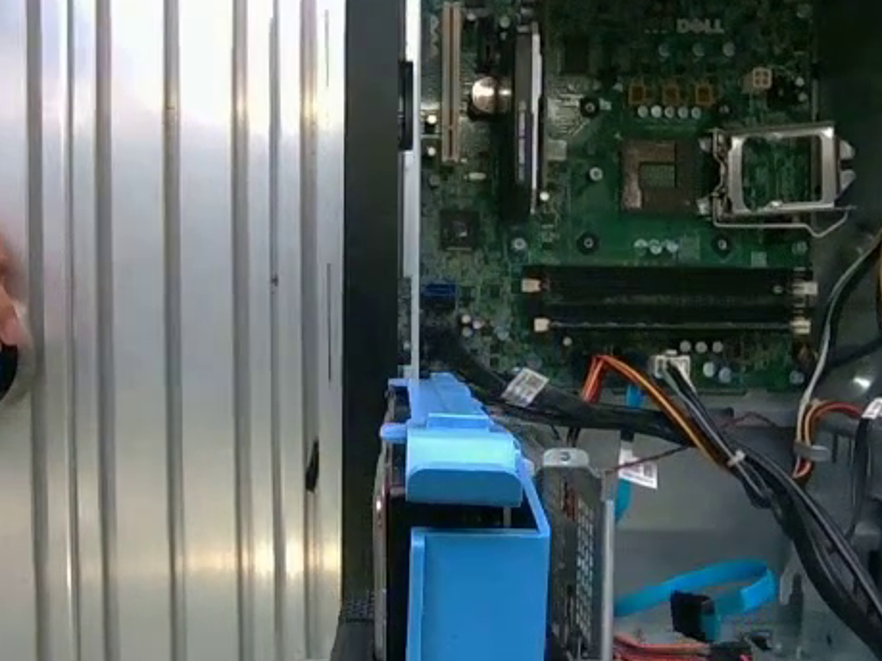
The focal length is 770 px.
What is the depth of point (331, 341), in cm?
44.5
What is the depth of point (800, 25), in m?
0.418
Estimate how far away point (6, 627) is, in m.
0.444
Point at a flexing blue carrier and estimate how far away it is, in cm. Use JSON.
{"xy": [477, 617], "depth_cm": 11.1}
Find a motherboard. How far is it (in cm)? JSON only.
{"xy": [575, 243], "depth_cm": 42.1}
